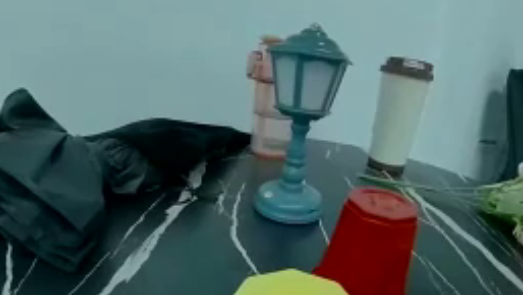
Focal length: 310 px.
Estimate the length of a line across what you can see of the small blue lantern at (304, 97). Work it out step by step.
Physical size ≈ 18.9 cm
Endpoints: (293, 221), (312, 25)
Size in the image = √((312 - 293)² + (221 - 25)²) = 197 px
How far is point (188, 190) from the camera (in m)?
0.340
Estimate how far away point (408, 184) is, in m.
0.468
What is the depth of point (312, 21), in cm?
64.9
